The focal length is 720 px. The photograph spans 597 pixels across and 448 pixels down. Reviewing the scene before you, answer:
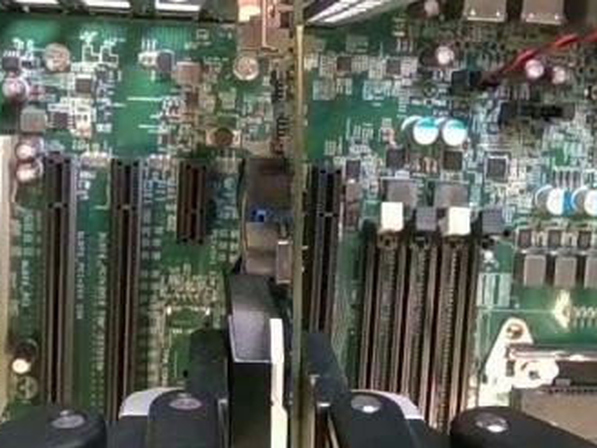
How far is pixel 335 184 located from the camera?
0.22 m

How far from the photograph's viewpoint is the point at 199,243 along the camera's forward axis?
221 mm

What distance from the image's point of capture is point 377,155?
23.2cm

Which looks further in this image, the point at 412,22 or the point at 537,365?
the point at 537,365

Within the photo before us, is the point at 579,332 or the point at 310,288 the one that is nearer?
the point at 310,288

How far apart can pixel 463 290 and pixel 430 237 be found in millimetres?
24

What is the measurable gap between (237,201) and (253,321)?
8.5cm

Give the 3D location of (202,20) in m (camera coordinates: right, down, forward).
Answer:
(-0.029, -0.063, 0.216)

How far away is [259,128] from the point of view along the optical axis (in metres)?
0.22

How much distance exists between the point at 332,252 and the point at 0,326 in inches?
4.08

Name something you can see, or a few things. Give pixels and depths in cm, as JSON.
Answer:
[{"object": "gpu", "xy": [264, 350], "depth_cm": 13.8}, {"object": "motherboard", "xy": [479, 124], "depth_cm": 23.7}]

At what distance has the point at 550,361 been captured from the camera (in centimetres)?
25.1

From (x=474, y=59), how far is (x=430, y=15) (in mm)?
22

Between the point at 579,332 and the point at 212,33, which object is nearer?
the point at 212,33

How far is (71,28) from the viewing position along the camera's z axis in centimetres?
20.9

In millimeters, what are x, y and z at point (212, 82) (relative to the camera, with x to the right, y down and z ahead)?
(-27, -44, 220)

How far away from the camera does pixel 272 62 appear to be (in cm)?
22.2

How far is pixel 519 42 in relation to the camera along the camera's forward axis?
23.4cm
